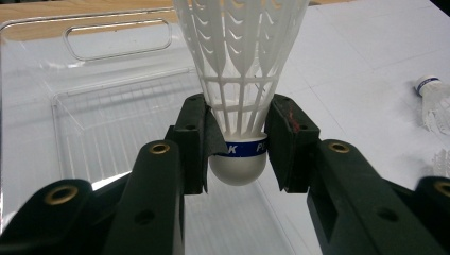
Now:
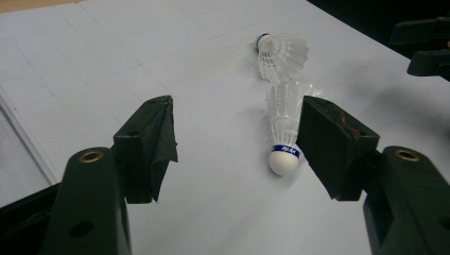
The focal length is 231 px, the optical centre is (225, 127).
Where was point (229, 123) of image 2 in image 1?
[390, 166]
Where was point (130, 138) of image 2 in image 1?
on the gripper
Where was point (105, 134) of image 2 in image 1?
hidden
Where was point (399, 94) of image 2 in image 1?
out of view
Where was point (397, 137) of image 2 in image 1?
out of view
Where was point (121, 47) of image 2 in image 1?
[293, 65]
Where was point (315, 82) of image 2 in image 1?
out of view
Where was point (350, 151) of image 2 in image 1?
on the gripper
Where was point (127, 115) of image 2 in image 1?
hidden
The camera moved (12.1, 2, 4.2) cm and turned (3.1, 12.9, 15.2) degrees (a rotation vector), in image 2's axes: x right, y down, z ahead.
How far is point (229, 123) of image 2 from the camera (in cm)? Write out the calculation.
In image 1: (390, 166)
Lens distortion: small
Corrected for the turn = (390, 166) rotated by (-3.1, -12.9, -15.2) degrees = (328, 140)
Disparity in x = 328 - 229 = 99 px
Pixels from centre = 328 - 225 = 103 px
Depth = (focal length * move right - pixels from centre * move ahead) / disparity = (231 * 12.1 - 103 * 4.2) / 99 = (2795.1 - 432.6) / 99 = 2362.5 / 99 = 23.9 cm
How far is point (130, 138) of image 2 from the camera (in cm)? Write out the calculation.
In image 1: it moves with the camera, so can't triangulate
Depth ~ 7.4 cm
